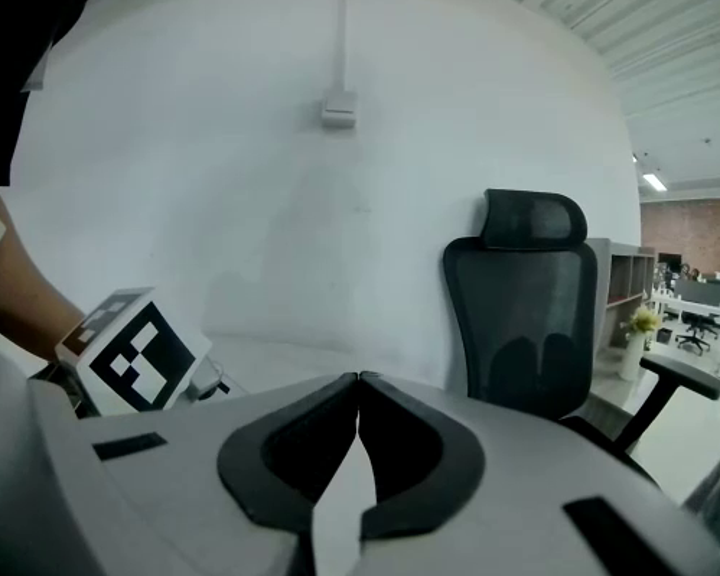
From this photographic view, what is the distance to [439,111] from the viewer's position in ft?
1.601

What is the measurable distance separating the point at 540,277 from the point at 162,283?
1.038m

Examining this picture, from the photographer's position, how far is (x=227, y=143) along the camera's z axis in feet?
1.416

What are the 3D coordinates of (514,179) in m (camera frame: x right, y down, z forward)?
(0.504, -0.340, 0.564)

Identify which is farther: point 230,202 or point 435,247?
point 435,247

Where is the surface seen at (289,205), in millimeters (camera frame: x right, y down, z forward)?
(-173, -197, 489)

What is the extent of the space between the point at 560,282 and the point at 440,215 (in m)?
0.405

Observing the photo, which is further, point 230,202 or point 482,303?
point 482,303

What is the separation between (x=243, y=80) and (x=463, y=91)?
2.167ft

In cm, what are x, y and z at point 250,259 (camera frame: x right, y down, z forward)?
(-27.1, -6.7, 50.1)

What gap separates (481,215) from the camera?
0.568 m

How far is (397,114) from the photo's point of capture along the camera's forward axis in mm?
475

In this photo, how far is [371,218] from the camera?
52.4 centimetres

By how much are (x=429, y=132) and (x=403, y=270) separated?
0.397 meters

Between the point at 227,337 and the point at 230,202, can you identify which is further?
the point at 227,337

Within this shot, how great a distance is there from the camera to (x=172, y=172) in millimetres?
423

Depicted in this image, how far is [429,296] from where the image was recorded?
1.934 ft

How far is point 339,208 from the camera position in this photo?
1.667ft

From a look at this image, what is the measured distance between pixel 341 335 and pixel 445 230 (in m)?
0.400

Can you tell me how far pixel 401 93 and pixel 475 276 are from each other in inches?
21.55

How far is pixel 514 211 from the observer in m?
0.479
